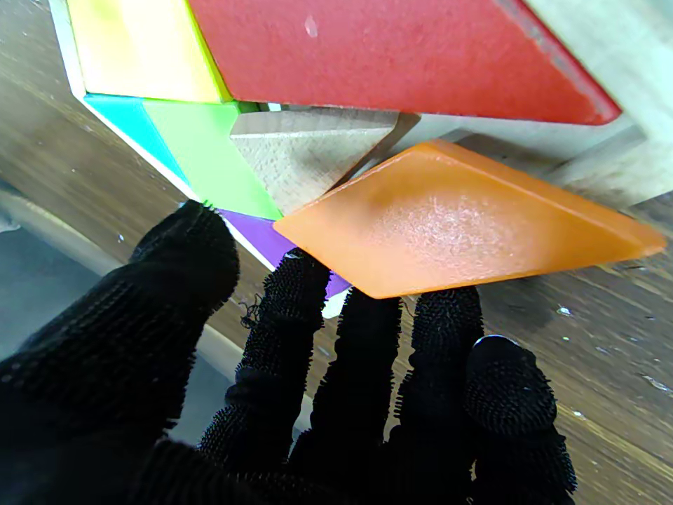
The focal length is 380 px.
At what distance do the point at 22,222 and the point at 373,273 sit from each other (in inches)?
22.02

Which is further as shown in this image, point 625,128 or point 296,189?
point 296,189

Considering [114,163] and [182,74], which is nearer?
[182,74]

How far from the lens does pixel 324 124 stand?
0.313ft

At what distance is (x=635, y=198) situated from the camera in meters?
0.072

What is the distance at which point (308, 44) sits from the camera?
82mm

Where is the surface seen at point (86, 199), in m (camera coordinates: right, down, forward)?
(-0.211, -0.045, 0.313)

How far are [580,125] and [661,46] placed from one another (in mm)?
15

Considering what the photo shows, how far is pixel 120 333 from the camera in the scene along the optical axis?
60 mm

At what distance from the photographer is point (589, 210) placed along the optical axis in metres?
0.068

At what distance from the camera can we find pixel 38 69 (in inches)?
7.37

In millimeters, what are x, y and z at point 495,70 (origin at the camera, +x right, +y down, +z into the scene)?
(26, -30, 67)

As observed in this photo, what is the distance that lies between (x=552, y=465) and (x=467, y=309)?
1.56 inches

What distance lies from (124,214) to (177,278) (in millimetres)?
254

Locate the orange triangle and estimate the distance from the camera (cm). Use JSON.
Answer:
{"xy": [458, 224], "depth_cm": 8.1}

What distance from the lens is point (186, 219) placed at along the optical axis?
81 millimetres

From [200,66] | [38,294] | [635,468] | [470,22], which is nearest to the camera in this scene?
[470,22]

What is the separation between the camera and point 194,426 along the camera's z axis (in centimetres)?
38.6
